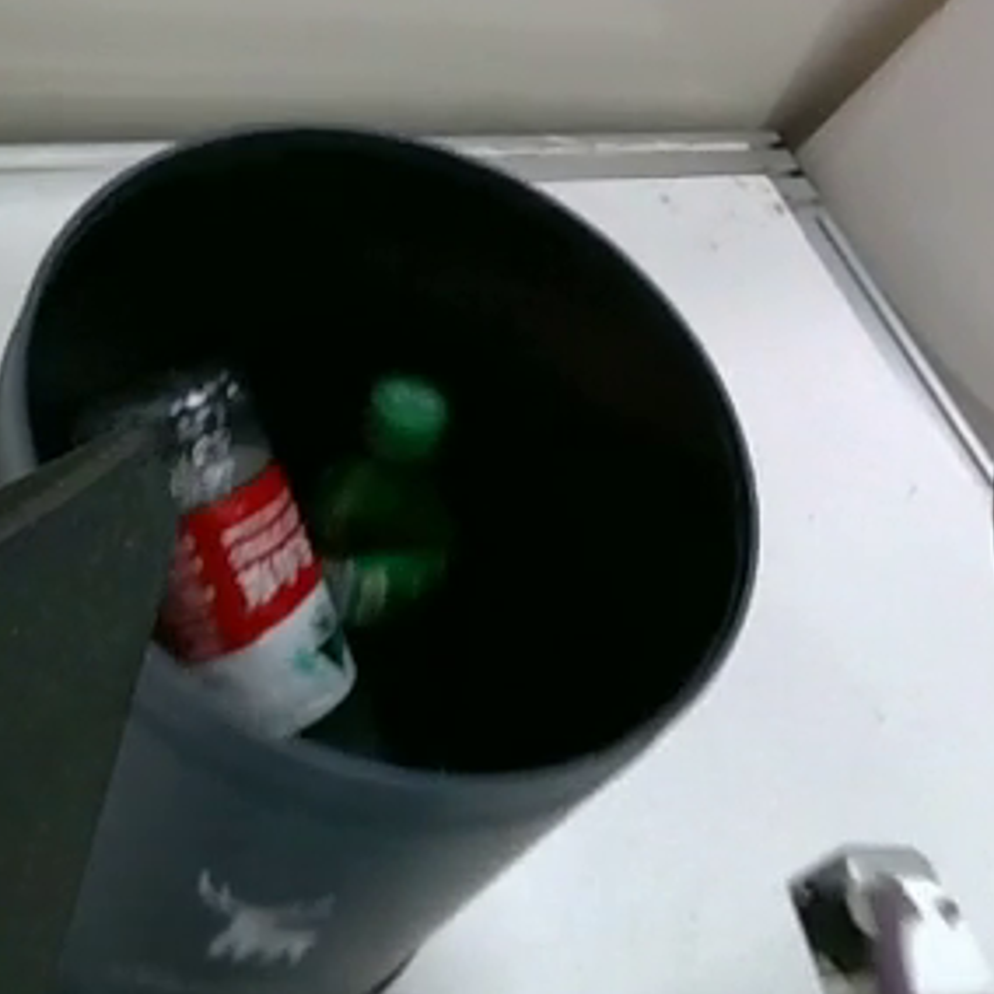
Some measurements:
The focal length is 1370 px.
Width of the bottle @ [379, 519] please. [centimeters]
About 4.8 cm.
For the bin and the bottle @ [379, 519], whose distance to the camera is larger?
The bottle.
